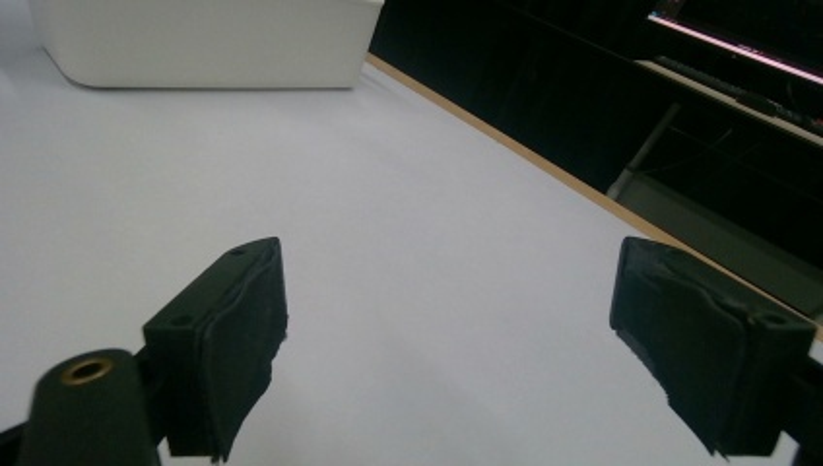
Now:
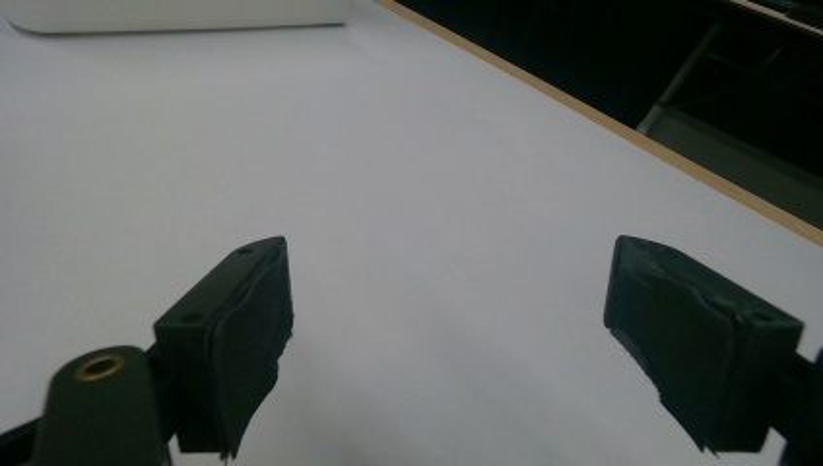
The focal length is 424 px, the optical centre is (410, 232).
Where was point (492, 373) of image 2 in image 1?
[480, 400]
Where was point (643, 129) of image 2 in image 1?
[613, 192]
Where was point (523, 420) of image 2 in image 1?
[506, 440]
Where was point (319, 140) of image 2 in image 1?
[331, 192]
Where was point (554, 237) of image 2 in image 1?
[533, 287]
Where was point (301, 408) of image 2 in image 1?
[322, 421]
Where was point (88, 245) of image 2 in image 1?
[138, 273]
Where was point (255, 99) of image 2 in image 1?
[274, 153]
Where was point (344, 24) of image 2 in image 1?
[352, 88]
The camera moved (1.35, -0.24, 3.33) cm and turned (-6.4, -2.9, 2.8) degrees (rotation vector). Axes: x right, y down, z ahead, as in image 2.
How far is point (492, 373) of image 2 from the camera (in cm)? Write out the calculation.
In image 1: (480, 400)
Lens distortion: small
With the camera's turn undone = (480, 400) rotated by (6.4, 2.9, -2.8) degrees = (506, 345)
Shift in y = 345 - 373 = -28 px
Pixels from centre = 345 - 232 = 113 px
Depth = (focal length · move down - pixels from centre · move ahead) / shift = (424 · (-0.24) - 113 · 3.33) / (-28) = (-101.76 - 376.29) / (-28) = -478.05 / (-28) = 17.1 cm
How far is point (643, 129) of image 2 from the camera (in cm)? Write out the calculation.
In image 1: (613, 192)
Lens distortion: small
With the camera's turn undone = (613, 192) rotated by (6.4, 2.9, -2.8) degrees = (641, 131)
Shift in x = 641 - 643 = -2 px, too small to triangulate
Estimated depth ≈ 157.3 cm
